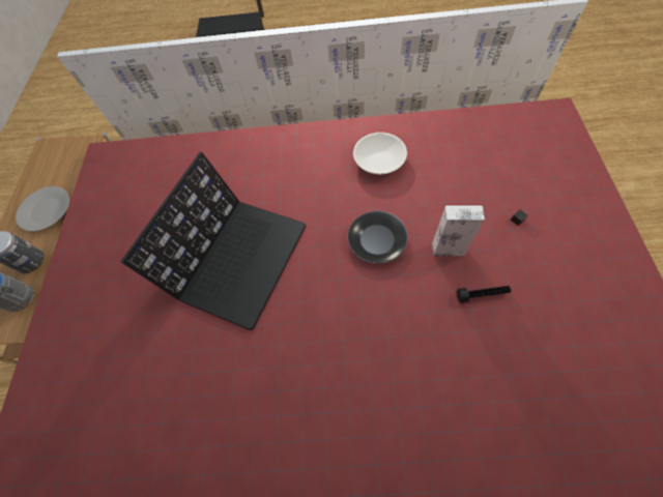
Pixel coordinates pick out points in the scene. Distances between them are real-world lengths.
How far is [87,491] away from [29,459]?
16.8cm

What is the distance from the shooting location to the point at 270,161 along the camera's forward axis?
47.41 inches

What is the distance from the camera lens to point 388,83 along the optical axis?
4.458 feet

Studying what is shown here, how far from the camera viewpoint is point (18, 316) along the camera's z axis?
106.8cm

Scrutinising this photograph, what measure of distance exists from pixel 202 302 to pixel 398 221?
1.885ft

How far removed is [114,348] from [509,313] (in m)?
1.001

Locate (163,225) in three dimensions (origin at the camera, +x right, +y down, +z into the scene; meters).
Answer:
(-0.406, -0.056, 0.897)

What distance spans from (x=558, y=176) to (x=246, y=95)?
1.082m

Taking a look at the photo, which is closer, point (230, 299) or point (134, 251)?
point (134, 251)

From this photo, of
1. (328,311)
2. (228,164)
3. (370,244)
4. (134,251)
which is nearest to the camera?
(134,251)

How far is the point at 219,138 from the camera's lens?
1.267 meters

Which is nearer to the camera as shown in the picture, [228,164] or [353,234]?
[353,234]

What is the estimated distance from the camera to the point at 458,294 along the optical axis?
3.074 ft

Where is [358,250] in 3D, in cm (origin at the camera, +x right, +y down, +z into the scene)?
(7.5, 0.4, 101.9)

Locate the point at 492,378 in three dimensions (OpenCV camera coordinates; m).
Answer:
(0.371, 0.299, 0.856)

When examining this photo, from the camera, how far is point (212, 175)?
100.6cm

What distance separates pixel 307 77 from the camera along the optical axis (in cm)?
131.7

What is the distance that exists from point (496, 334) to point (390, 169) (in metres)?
0.560

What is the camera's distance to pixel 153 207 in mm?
1151

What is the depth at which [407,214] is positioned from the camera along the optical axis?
1.074 m

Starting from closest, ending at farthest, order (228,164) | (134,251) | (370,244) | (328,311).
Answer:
(134,251) < (328,311) < (370,244) < (228,164)

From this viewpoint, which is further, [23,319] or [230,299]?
[23,319]

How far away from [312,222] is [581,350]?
746 millimetres
